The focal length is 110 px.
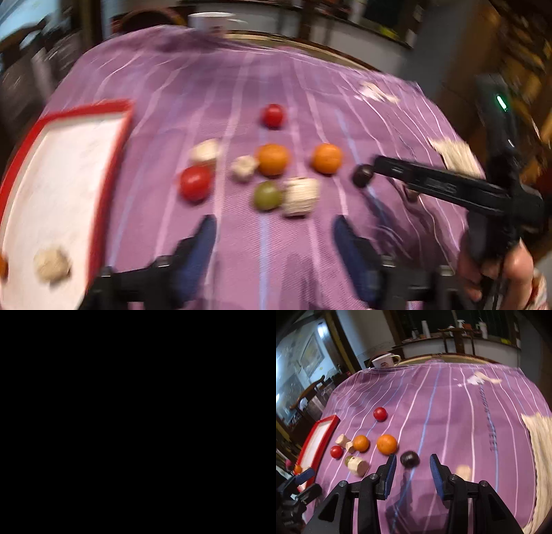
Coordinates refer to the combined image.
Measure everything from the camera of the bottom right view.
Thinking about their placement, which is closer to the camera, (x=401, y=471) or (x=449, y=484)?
(x=449, y=484)

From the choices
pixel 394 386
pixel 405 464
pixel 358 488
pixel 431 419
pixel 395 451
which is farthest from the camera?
pixel 394 386

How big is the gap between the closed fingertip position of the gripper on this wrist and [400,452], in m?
0.053

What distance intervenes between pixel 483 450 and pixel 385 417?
0.216 m

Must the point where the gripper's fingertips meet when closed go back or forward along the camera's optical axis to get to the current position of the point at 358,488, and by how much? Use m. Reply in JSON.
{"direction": "back", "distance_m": 0.065}

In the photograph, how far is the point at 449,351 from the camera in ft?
3.494

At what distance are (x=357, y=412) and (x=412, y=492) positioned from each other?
0.284 metres

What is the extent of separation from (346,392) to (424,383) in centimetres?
38.7

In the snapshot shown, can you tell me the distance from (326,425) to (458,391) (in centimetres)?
51.3

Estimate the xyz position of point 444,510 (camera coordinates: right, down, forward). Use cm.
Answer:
(4.2, 10.5, 10.2)

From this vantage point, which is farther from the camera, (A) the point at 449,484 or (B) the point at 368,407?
(B) the point at 368,407

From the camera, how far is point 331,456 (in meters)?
0.200

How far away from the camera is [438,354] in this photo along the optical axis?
0.637m

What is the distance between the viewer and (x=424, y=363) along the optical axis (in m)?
0.410

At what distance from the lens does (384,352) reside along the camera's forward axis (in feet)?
4.442

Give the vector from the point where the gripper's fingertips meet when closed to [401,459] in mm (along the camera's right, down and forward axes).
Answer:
(-16, 9, 23)

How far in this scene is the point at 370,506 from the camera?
4.7cm

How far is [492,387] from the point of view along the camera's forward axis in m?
0.217

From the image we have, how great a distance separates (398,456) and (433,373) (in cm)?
32.0

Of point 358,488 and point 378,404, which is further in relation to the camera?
point 378,404

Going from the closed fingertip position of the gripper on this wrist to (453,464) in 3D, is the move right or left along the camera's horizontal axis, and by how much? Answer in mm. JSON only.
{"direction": "right", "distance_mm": 58}

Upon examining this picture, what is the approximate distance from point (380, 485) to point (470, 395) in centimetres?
24.3

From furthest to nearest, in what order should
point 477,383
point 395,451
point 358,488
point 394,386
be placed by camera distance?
point 394,386, point 477,383, point 395,451, point 358,488

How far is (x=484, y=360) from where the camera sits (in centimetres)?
44.7

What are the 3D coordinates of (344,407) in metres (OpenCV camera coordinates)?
(-0.272, -0.085, 0.358)

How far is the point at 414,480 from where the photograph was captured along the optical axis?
141 millimetres

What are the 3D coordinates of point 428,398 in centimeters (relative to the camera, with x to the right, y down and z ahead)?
(3.8, -7.4, 25.0)
